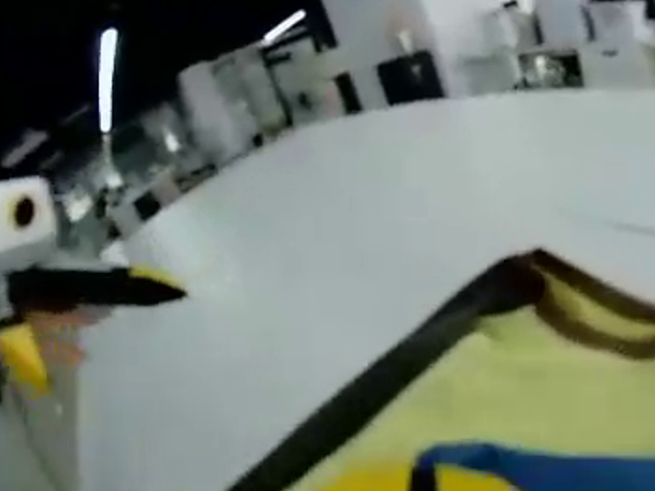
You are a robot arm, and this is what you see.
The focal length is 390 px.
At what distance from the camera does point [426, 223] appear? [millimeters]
It's roughly 463 mm from the lens.
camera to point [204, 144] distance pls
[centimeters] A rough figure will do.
Approximately 549 cm.
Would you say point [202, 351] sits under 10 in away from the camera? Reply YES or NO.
NO
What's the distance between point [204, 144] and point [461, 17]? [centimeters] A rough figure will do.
Looks like 417 cm.
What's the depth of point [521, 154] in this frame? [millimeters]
Approximately 531 mm.
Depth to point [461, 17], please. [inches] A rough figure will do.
About 91 in from the camera.
